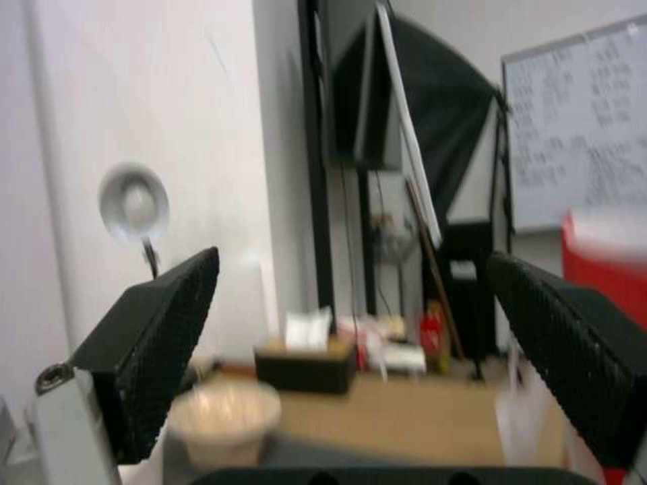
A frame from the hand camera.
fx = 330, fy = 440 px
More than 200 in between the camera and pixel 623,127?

Nope

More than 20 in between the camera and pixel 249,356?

Yep

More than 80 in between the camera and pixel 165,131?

Nope

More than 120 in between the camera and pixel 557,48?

Nope

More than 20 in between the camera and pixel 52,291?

Yep

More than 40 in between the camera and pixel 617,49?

Yep

